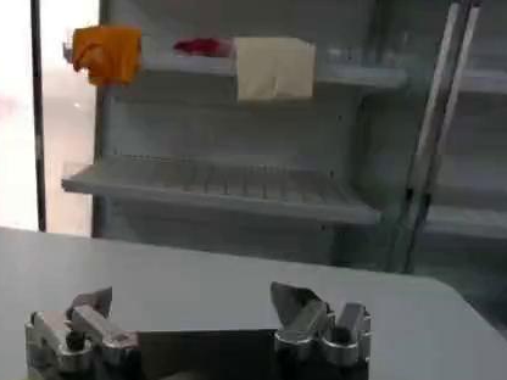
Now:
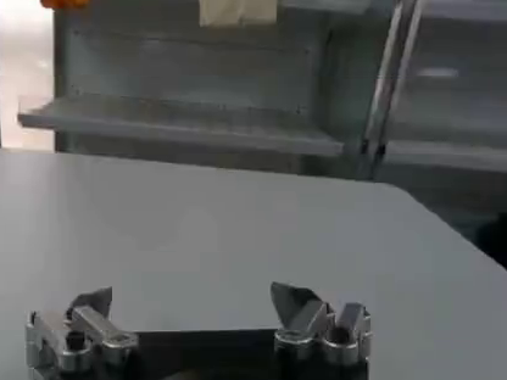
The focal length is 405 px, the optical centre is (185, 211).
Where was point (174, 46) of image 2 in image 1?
[210, 112]
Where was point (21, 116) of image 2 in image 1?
[64, 181]
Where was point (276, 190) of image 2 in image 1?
[321, 289]
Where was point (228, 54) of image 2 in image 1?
[262, 119]
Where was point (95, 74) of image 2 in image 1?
[133, 137]
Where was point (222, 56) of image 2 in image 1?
[256, 121]
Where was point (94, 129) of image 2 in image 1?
[133, 195]
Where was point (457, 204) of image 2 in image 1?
[502, 269]
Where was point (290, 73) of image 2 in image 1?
[324, 137]
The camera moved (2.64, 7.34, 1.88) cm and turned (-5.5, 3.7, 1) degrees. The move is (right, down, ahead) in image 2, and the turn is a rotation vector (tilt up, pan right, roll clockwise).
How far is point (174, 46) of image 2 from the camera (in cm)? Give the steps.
Match in image 1: (210, 112)
Lens distortion: small
Corrected for the turn = (210, 112) rotated by (5.5, -3.7, -1) degrees = (182, 70)
Shift in y = 70 − 46 = 24 px
Pixels from centre = 70 − 211 = -141 px
Depth = (focal length × move down − pixels from centre × move ahead) / shift = (405 × 7.34 − (-141) × 1.88) / 24 = (2972.7 − (-265.08)) / 24 = 3237.78 / 24 = 134.9 cm
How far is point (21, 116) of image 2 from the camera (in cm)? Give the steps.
Match in image 1: (64, 181)
Lens distortion: small
Corrected for the turn = (64, 181) rotated by (5.5, -3.7, -1) degrees = (32, 143)
Shift in y = 143 − 116 = 27 px
Pixels from centre = 143 − 211 = -68 px
Depth = (focal length × move down − pixels from centre × move ahead) / shift = (405 × 7.34 − (-68) × 1.88) / 27 = (2972.7 − (-127.84)) / 27 = 3100.54 / 27 = 114.8 cm
